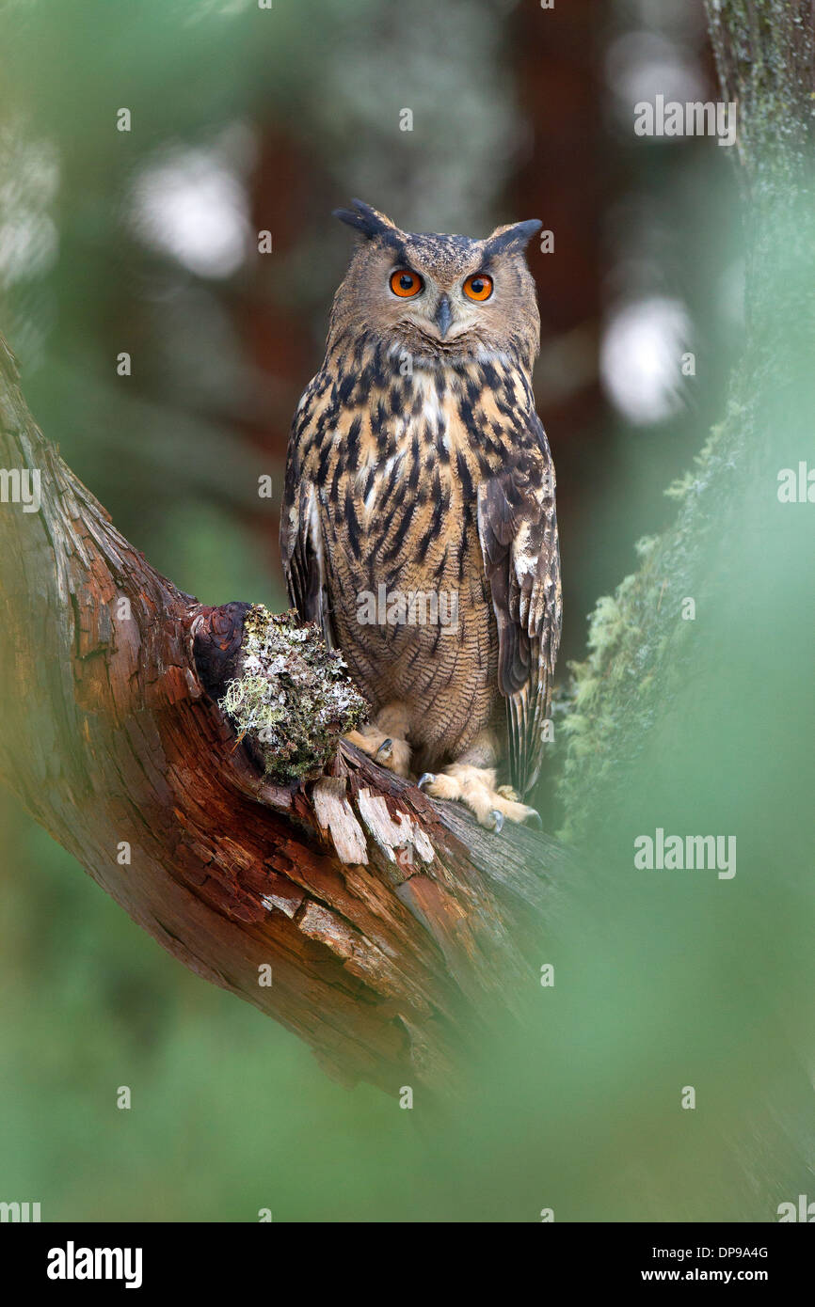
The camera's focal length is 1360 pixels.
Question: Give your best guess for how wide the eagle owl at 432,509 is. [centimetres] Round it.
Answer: 25 cm

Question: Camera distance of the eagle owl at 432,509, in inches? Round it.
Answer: 48 in

